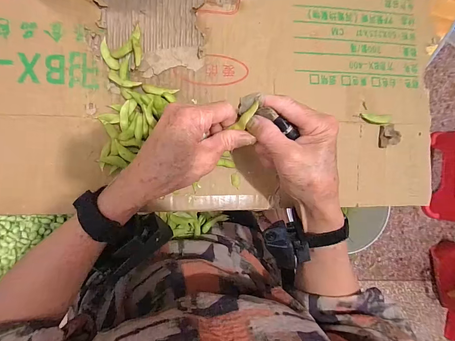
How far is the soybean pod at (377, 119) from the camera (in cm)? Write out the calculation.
Edges: (359, 116), (391, 119)
Real size ≈ 4.4 cm
Size in the image = √((391 − 359)² + (119 − 116)²) = 32 px
Focal length ≈ 260 px
Distance from the camera = focal length × real size / size in the image = 260 × 4.4 / 32 = 35.8 cm
